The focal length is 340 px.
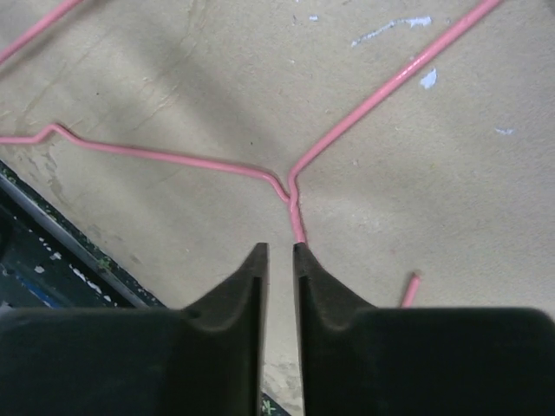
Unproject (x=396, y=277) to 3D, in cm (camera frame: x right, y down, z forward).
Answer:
(6.2, 3.5, 18.4)

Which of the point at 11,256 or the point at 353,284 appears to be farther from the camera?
the point at 11,256

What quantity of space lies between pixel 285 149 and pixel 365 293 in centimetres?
9.4

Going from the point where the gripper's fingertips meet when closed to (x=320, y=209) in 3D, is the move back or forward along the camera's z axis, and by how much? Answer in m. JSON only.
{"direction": "forward", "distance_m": 0.030}

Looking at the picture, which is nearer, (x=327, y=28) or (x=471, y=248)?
(x=327, y=28)

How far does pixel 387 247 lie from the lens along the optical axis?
0.585 ft

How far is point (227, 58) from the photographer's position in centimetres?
15.9

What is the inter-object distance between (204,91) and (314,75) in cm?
5.7

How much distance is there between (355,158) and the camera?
6.35 inches

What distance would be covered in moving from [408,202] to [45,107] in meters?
0.22

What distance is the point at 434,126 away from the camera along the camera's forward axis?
0.474 ft

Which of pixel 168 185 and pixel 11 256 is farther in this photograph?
pixel 11 256

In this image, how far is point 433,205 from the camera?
160 mm

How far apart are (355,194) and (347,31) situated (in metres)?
0.07

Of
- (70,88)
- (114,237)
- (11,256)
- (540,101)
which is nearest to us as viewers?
(540,101)

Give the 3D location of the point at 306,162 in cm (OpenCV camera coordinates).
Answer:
(1.2, -2.5, 17.0)

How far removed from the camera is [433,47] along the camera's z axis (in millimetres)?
132

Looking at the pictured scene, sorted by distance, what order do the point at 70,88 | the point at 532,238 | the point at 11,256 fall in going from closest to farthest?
the point at 532,238
the point at 70,88
the point at 11,256

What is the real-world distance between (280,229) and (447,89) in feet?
0.35

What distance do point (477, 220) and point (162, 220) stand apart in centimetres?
17.9

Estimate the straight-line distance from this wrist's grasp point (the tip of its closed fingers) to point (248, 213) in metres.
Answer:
0.05

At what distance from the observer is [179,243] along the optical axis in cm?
22.4

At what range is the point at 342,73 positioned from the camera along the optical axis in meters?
0.15

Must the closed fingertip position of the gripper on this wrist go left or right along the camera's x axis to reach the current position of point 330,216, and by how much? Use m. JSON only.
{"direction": "right", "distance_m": 0.026}

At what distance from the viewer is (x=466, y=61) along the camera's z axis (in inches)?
5.14

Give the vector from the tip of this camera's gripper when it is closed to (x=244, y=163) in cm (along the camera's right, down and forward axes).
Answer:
(-2.0, -4.2, 3.2)

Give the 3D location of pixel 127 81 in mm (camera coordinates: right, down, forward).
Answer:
(-84, -70, 181)
